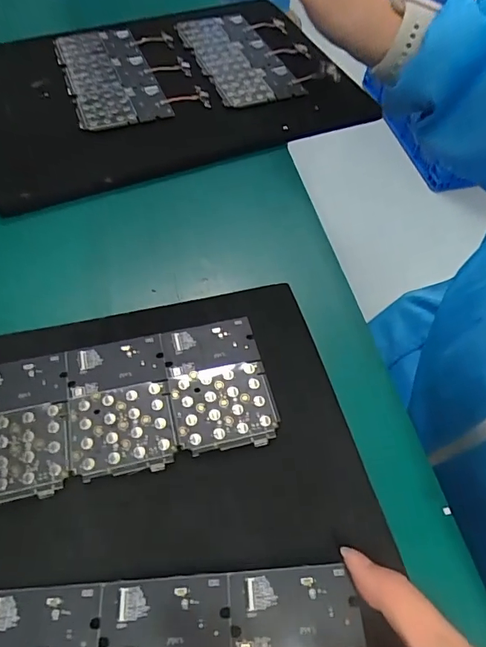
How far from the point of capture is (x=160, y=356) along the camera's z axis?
0.900ft

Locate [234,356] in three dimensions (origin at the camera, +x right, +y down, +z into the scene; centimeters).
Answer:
(-0.5, 2.0, 27.7)

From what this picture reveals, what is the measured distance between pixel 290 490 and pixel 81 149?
30.4 cm

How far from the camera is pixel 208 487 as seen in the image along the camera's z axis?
23.5cm

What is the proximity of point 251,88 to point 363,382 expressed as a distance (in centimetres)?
29.9

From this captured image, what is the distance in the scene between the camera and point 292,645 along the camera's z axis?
193 mm

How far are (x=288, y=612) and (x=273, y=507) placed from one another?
0.046 metres

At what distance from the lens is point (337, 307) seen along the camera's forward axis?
326mm

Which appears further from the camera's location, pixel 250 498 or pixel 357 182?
pixel 357 182

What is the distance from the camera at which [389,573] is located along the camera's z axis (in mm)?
196

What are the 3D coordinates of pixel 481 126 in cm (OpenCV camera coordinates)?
(18.3, -15.1, 35.4)

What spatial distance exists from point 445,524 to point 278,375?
11.6 centimetres

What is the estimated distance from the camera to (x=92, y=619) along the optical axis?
0.199 metres

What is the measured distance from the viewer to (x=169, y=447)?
0.244m

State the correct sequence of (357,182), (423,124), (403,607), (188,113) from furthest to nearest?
(357,182) > (188,113) > (423,124) > (403,607)

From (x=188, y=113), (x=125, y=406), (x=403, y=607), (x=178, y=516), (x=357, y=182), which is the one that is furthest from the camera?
(x=357, y=182)

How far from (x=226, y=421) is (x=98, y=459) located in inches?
2.73

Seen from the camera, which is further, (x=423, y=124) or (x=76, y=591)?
(x=423, y=124)

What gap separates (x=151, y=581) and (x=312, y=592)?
0.071 metres

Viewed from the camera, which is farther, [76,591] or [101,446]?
[101,446]

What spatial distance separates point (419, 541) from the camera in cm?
23.9

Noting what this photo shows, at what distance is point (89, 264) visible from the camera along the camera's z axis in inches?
15.73

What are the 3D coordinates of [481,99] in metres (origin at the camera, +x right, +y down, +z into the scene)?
(0.174, -0.163, 0.336)
